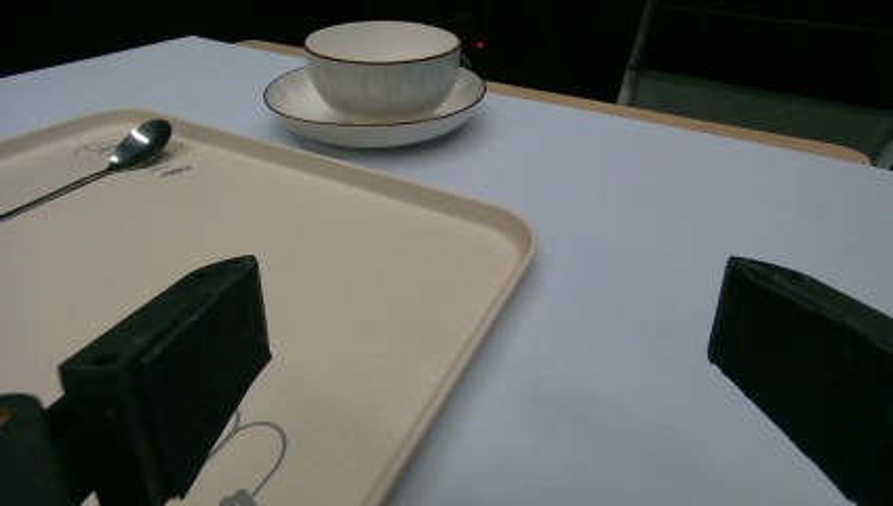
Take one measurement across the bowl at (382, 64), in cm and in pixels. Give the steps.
Actual size ≈ 10.6 cm
Edge pixels: (308, 70), (458, 70)
Apparent size = 458 - 308 = 150 px
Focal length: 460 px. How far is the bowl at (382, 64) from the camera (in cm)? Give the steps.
Depth = focal length × actual size / apparent size = 460 × 10.6 / 150 = 32.5 cm
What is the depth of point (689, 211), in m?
0.29
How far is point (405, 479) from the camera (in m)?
0.15
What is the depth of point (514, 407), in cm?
17.3
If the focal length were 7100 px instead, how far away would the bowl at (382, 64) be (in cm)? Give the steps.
Depth = focal length × actual size / apparent size = 7100 × 10.6 / 150 = 501.7 cm
